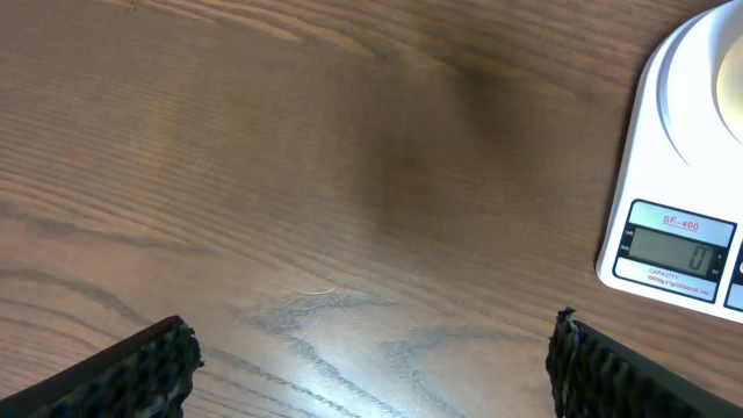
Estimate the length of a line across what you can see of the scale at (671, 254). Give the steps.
True span ~ 18.5 cm
Edges: (669, 36), (669, 302)
Apparent span = 302 - 36 = 266 px
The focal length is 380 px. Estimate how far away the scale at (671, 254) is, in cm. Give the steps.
Depth = focal length * true span / apparent span = 380 * 18.5 / 266 = 26.4 cm
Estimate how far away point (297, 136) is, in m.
0.295
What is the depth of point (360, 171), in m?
0.288
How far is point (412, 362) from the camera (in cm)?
26.7
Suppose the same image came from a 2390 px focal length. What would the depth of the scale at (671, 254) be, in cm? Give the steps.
Depth = focal length * true span / apparent span = 2390 * 18.5 / 266 = 166.2 cm
